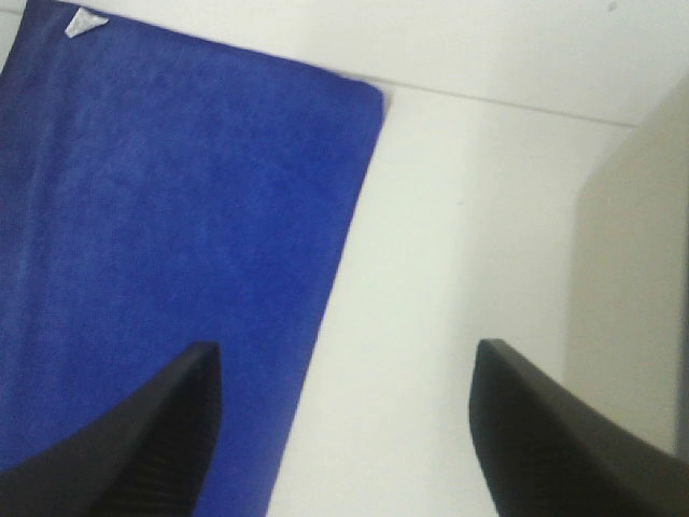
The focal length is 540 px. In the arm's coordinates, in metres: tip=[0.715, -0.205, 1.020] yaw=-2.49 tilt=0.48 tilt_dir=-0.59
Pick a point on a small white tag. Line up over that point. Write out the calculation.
Small white tag: pixel (84, 21)
Where the gripper would land: (398, 317)
Error right in the picture ≈ -0.252 m
Error up in the picture ≈ 0.236 m
Picture right, in the arm's axes = (cos(yaw), sin(yaw)) = (cos(-2.49), sin(-2.49)) = (-0.795, -0.606)
Picture up, in the arm's axes = (-sin(yaw), cos(yaw)) = (0.606, -0.795)
Move = error right · picture right + error up · picture up = -0.252 · (-0.795, -0.606) + 0.236 · (0.606, -0.795) = (0.343, -0.035) m
Goal = tip + move = (0.715, -0.205) + (0.343, -0.035) = (1.058, -0.240) m
Distance to move = √(0.343² + (-0.035)²) = 0.345 m
Lined up already (within 0.02 m)? 0.345 ≥ 0.02, so no
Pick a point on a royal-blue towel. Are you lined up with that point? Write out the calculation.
Royal-blue towel: pixel (183, 172)
Where the gripper would land: (398, 317)
Error right in the picture ≈ -0.162 m
Error up in the picture ≈ 0.108 m
Picture right, in the arm's axes = (cos(yaw), sin(yaw)) = (cos(-2.49), sin(-2.49)) = (-0.795, -0.606)
Picture up, in the arm's axes = (-sin(yaw), cos(yaw)) = (0.606, -0.795)
Move = error right · picture right + error up · picture up = -0.162 · (-0.795, -0.606) + 0.108 · (0.606, -0.795) = (0.194, 0.012) m
Goal = tip + move = (0.715, -0.205) + (0.194, 0.012) = (0.909, -0.193) m
Distance to move = √(0.194² + 0.012²) = 0.194 m
Lined up (within 0.02 m)? 0.194 ≥ 0.02, so no
